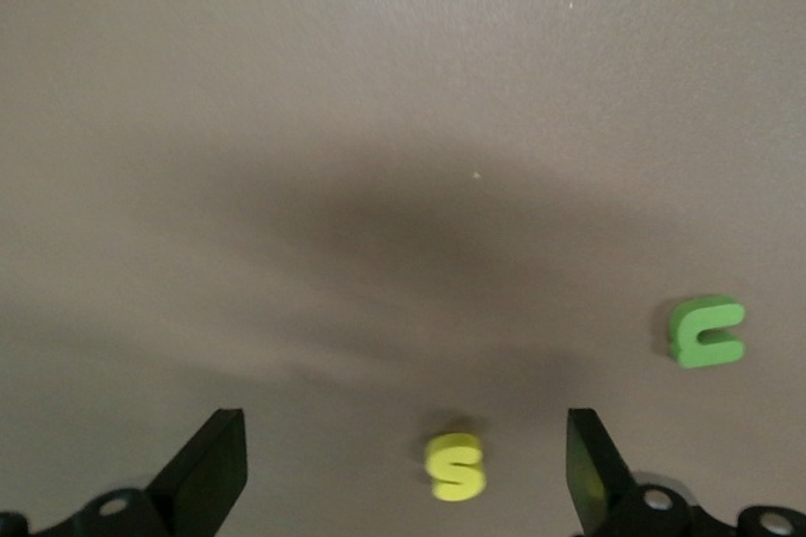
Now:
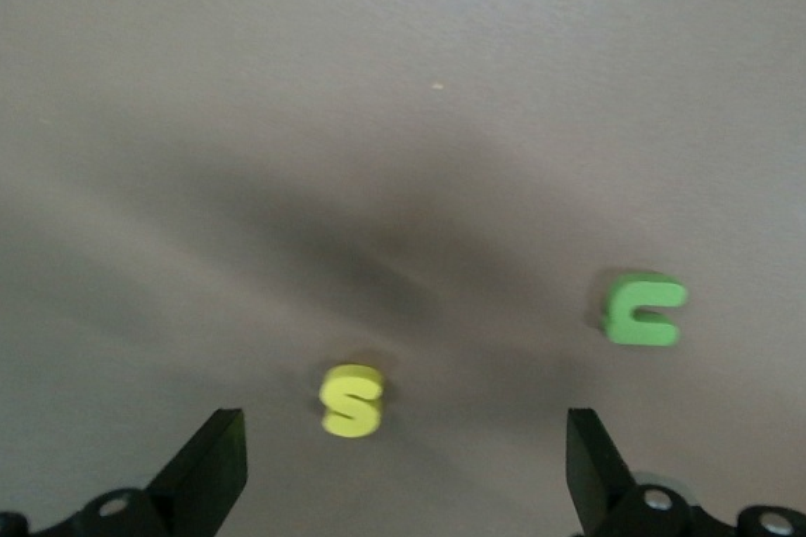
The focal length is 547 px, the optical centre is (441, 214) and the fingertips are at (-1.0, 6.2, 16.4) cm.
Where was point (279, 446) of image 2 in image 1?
[398, 519]
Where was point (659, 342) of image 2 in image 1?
[727, 359]
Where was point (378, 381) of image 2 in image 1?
[476, 446]
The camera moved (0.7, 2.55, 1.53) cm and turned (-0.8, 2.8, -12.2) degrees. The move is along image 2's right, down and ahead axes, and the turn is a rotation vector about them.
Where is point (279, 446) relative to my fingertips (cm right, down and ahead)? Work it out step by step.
In image 1: (398, 519)
Lens distortion: small
Corrected for the turn = (398, 519) rotated by (0.8, -2.8, 12.2) degrees = (309, 493)
Disparity in y = 493 − 446 = 47 px
Pixels from centre = 493 − 214 = 279 px
Depth = (focal length × move down − pixels from centre × move ahead) ÷ disparity = (547 × 2.55 − 279 × 1.53) ÷ 47 = (1394.85 − 426.87) ÷ 47 = 967.98 ÷ 47 = 20.6 cm
Right of the camera = (x − centre x) × depth ÷ focal length = (279 − 441) × 20.6 ÷ 547 = -6.1 cm
Down from the camera = (y − centre y) × depth ÷ focal length = (446 − 214) × 20.6 ÷ 547 = 8.7 cm
Offset = (right, down, depth) − fingertips = (-6.1, 8.7, 20.6) − (-1.0, 6.2, 16.4) = (-5.1, 2.5, 4.2) cm
Between the fingers? no
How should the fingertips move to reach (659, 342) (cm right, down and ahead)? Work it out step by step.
In image 1: (727, 359)
Lens distortion: small
Corrected for the turn = (727, 359) rotated by (0.8, -2.8, 12.2) degrees = (658, 401)
Disparity in y = 401 − 342 = 59 px
Pixels from centre = 401 − 214 = 187 px
Depth = (focal length × move down − pixels from centre × move ahead) ÷ disparity = (547 × 2.55 − 187 × 1.53) ÷ 59 = (1394.85 − 286.11) ÷ 59 = 1108.74 ÷ 59 = 18.8 cm
Right of the camera = (x − centre x) × depth ÷ focal length = (659 − 441) × 18.8 ÷ 547 = 7.5 cm
Down from the camera = (y − centre y) × depth ÷ focal length = (342 − 214) × 18.8 ÷ 547 = 4.4 cm
Offset = (right, down, depth) − fingertips = (7.5, 4.4, 18.8) − (-1.0, 6.2, 16.4) = (8.5, -1.8, 2.4) cm
Between the fingers? no
